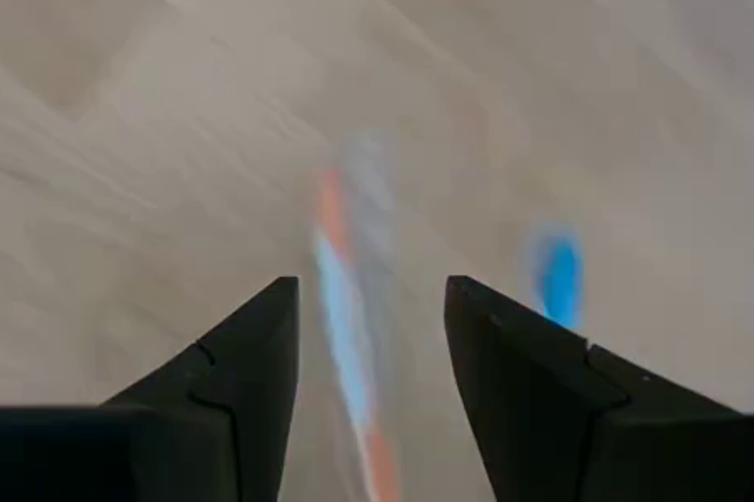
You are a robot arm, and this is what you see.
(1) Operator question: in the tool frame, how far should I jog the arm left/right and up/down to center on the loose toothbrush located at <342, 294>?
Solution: 0.3 centimeters to the left; 3.7 centimeters down
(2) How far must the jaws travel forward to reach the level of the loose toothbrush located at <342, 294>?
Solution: 6.5 centimeters
